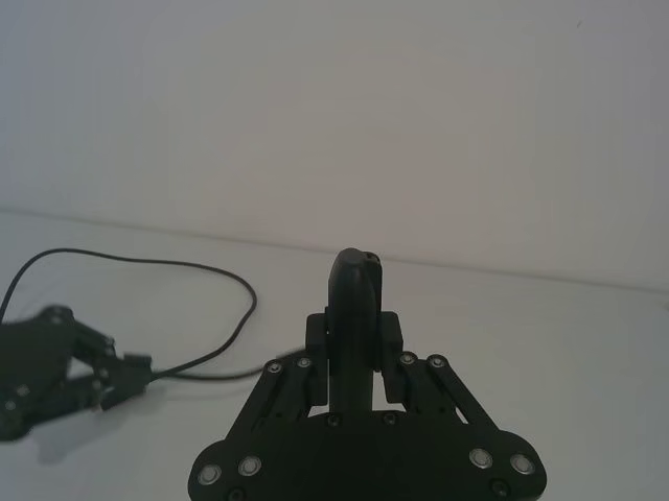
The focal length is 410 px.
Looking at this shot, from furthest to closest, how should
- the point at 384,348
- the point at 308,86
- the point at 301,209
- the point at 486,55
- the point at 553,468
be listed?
the point at 301,209, the point at 308,86, the point at 486,55, the point at 553,468, the point at 384,348

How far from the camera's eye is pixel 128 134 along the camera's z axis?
55.9 centimetres

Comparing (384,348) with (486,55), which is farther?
(486,55)

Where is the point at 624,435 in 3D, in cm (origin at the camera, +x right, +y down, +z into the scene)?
(19.4, 12.5, 27.3)

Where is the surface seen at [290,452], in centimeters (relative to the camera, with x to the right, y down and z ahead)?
(-1.2, 5.1, 10.2)

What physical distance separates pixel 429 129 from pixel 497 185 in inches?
4.11

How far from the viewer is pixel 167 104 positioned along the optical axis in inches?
20.59

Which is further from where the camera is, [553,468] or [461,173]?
[461,173]

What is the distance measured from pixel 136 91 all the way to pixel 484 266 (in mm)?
503

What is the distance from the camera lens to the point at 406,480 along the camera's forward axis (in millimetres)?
95

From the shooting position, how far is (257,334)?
37.8 cm

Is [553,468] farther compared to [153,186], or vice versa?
[153,186]

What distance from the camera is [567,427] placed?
0.280 meters

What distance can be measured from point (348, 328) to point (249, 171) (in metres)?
0.432

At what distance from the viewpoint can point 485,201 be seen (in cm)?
49.6

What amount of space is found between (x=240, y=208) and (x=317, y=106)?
7.25 inches

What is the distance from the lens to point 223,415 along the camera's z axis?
295mm

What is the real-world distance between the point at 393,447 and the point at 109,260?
1.631 feet

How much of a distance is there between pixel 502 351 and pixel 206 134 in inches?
17.01

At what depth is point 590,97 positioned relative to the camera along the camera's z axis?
0.418 m

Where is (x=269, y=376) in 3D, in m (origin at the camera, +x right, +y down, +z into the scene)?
(-0.023, 0.043, 0.140)

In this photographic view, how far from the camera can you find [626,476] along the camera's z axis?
0.809ft

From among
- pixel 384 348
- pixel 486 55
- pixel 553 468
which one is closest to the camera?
pixel 384 348
